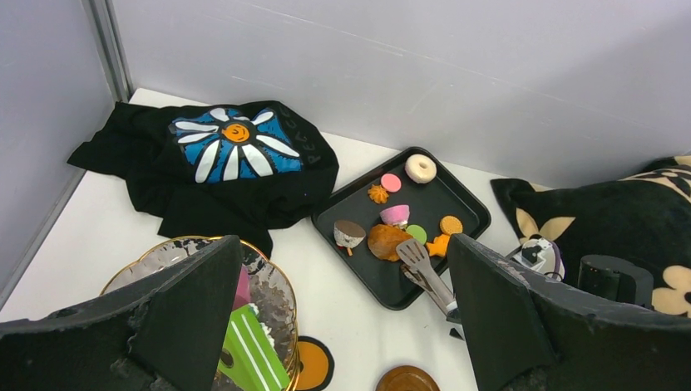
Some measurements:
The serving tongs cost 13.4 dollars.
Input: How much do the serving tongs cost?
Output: They cost 13.4 dollars.
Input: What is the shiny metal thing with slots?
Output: A pair of tongs
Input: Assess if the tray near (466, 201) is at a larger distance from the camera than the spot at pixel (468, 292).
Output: yes
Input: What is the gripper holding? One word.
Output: Nothing
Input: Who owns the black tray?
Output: I can't tell from the photo who owns the black tray.
